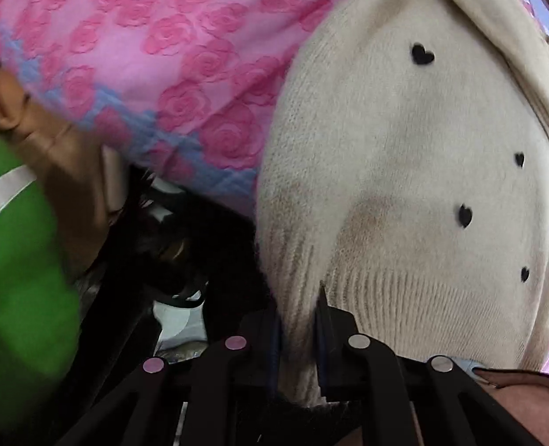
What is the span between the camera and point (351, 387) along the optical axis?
0.060 metres

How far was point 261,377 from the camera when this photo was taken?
61 mm

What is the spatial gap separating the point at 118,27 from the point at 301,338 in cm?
21.2

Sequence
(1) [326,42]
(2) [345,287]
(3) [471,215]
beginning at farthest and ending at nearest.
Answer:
(3) [471,215] > (2) [345,287] > (1) [326,42]

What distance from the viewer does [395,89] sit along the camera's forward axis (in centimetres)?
12.7

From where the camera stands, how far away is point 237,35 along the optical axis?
5.24 inches

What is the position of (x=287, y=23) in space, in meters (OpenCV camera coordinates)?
(0.005, -0.123, 0.134)

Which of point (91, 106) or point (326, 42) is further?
point (91, 106)

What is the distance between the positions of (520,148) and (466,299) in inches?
6.54

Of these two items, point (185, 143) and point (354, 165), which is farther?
point (185, 143)

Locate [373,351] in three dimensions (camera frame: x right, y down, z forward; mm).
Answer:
(27, 35, 65)

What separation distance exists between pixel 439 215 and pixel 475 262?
59 mm

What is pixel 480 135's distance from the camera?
6.10 inches

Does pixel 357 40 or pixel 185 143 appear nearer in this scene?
pixel 357 40

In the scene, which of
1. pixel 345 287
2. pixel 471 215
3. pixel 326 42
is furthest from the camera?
pixel 471 215

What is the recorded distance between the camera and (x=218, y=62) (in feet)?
0.442

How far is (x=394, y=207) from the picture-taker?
0.130 meters

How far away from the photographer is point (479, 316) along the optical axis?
6.15 inches

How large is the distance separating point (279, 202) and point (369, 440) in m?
0.079

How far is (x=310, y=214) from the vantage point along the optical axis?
0.099m

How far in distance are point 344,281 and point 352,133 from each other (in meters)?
0.067

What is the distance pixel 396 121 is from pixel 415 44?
69mm

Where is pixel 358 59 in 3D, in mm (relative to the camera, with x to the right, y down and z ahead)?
(40, -82, 114)
